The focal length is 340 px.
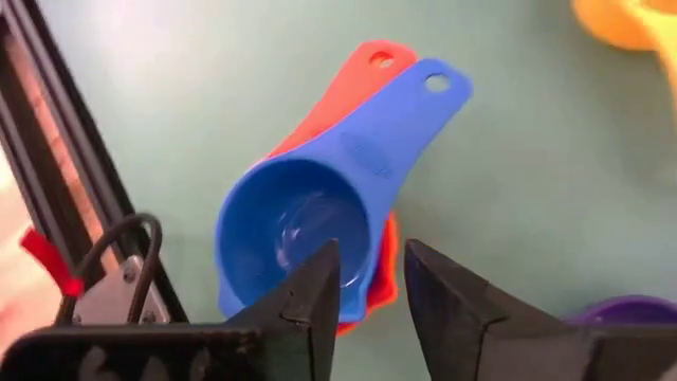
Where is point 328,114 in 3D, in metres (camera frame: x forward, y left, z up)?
(0.151, 0.006, 0.035)

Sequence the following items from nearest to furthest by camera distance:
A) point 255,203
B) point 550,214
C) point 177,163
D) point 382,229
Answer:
point 382,229, point 255,203, point 550,214, point 177,163

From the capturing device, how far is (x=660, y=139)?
0.17 metres

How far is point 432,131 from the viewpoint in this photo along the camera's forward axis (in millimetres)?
137

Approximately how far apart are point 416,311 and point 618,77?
0.17 m

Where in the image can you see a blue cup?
(291, 227)

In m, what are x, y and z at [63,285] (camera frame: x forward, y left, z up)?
(0.209, 0.171, -0.056)

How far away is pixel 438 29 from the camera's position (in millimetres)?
199

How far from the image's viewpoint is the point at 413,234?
7.66 inches

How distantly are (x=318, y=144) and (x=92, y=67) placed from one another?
243 mm

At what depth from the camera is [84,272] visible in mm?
219

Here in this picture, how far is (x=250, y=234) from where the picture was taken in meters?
0.15

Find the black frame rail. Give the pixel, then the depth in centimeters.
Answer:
(42, 159), 26.8 centimeters

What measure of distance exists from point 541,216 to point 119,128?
290mm

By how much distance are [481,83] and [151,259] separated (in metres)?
0.22

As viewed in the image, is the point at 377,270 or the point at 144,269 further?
the point at 144,269

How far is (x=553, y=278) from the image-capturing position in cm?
17.4

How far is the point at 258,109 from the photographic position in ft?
0.74

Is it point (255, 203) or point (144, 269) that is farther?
point (144, 269)
